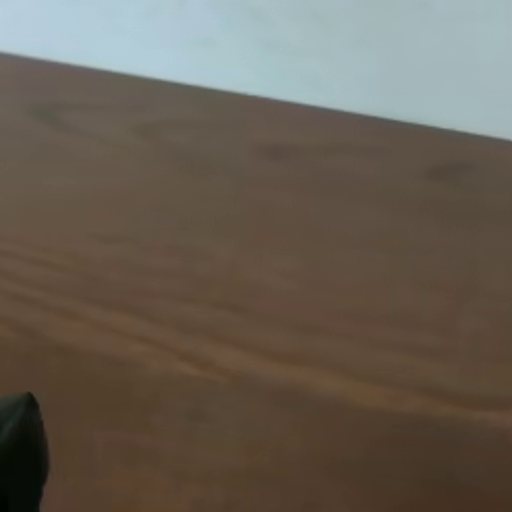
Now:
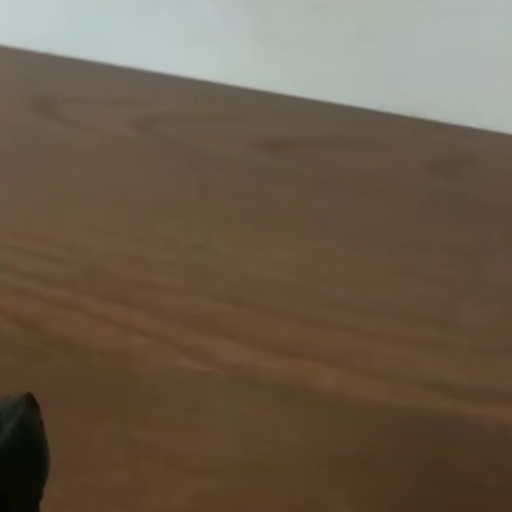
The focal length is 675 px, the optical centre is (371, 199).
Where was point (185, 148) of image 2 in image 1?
[185, 154]
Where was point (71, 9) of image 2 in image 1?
[71, 16]
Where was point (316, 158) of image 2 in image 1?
[315, 164]
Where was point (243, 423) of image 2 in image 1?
[243, 430]
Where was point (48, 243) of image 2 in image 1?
[48, 250]
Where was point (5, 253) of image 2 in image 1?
[5, 260]
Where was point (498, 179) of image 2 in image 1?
[497, 185]
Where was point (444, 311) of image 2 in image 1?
[444, 318]
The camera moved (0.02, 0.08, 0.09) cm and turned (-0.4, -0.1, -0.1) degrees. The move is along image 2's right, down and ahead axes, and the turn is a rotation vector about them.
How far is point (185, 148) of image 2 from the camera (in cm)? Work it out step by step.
Same point in image 1: (185, 154)
Lens distortion: small
Corrected for the turn = (185, 154) rotated by (0.4, 0.1, 0.1) degrees = (186, 149)
Shift in x = 186 - 185 = 1 px, too small to triangulate
Depth by eye: about 52.2 cm
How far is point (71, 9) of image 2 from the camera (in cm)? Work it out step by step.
Same point in image 1: (71, 16)
Lens distortion: small
Corrected for the turn = (71, 16) rotated by (0.4, 0.1, 0.1) degrees = (72, 11)
Shift in y = 11 - 9 = 2 px, too small to triangulate
Depth by eye: about 62.1 cm
